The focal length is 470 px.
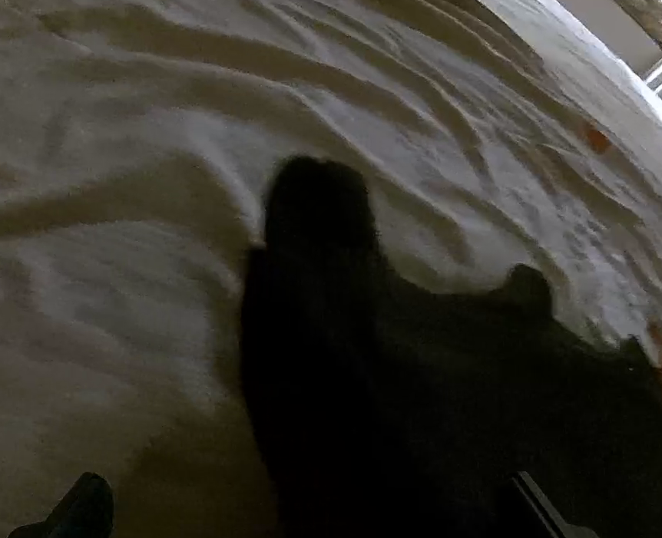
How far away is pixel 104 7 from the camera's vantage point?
0.698 feet

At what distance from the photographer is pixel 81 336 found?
0.13 m

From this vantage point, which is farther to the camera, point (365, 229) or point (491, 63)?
point (491, 63)

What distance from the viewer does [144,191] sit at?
16.2 centimetres

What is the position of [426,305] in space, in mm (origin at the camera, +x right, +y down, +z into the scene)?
(39, 14, 189)

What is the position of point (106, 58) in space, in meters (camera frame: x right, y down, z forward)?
(-0.103, -0.105, 0.192)

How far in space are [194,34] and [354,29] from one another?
13.3 centimetres

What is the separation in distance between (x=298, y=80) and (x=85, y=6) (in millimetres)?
129

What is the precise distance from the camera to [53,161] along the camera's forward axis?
15.1cm

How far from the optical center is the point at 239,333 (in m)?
0.15

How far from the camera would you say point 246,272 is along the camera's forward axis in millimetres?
166

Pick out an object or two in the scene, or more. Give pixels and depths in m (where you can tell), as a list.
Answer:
- strawberry-print bedsheet (34, 259): 0.131 m
- black garment (456, 413)

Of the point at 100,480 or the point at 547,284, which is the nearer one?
the point at 100,480

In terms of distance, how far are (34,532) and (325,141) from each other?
0.654ft

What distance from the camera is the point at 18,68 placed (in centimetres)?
16.8

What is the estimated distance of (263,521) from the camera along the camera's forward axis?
0.12 m

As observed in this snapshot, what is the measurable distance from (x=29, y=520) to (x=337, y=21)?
33.6 centimetres

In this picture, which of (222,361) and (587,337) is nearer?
(222,361)
